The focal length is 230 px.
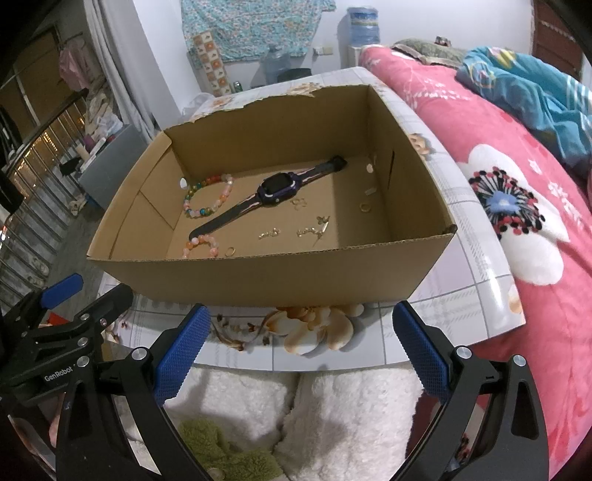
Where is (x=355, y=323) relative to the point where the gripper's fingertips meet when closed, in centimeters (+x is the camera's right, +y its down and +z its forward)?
(4.6, 3.5, 6.2)

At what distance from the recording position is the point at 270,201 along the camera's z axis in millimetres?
274

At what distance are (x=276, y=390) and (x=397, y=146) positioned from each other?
269mm

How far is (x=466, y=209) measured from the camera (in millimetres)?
209

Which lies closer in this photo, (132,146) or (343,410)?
(343,410)

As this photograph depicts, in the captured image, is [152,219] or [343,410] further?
[152,219]

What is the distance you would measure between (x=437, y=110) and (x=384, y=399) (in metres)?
0.46

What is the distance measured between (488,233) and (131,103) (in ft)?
7.04

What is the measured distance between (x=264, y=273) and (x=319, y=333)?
3.65 inches

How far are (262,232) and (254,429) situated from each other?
237 mm

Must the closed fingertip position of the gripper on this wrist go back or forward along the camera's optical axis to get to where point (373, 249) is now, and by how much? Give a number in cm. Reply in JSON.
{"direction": "back", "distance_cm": 2.2}

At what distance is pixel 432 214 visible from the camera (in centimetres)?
12.1

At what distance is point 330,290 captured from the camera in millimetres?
160

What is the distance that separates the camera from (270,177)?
11.34 inches

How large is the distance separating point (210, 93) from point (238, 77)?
1.010 ft

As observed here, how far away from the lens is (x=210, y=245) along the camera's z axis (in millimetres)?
264

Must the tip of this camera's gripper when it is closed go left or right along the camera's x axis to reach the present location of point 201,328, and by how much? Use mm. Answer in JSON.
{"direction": "left", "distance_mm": 48}

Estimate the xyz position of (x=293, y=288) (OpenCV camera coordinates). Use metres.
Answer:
(-0.007, 0.031, 0.158)

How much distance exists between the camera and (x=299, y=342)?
0.19m

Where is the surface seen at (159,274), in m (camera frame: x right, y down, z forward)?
(-0.110, 0.024, 0.149)

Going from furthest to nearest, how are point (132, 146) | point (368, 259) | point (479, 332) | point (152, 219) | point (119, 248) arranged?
point (132, 146), point (152, 219), point (119, 248), point (479, 332), point (368, 259)

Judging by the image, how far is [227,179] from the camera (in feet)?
1.05

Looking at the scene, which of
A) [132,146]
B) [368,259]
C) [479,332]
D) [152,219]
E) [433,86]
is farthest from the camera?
[132,146]

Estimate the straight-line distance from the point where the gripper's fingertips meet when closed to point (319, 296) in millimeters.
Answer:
48

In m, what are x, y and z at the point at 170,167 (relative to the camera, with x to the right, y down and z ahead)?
(-0.196, -0.113, 0.284)

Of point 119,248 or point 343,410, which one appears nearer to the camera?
point 343,410
